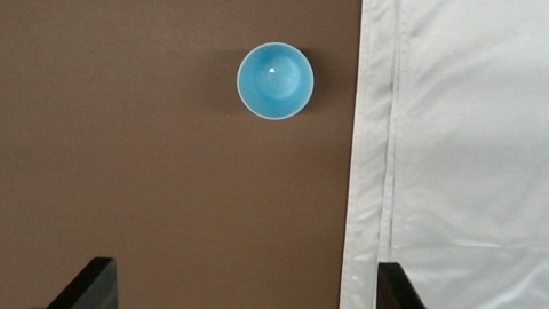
(1) relative position of the blue cup wrt fingertips in gripper coords
Options: 1.0 centimeters right, 8.0 centimeters up and 36.7 centimeters forward | 1.0 centimeters right, 8.0 centimeters down and 36.7 centimeters forward
Solution: 1.0 centimeters right, 8.0 centimeters up and 36.7 centimeters forward
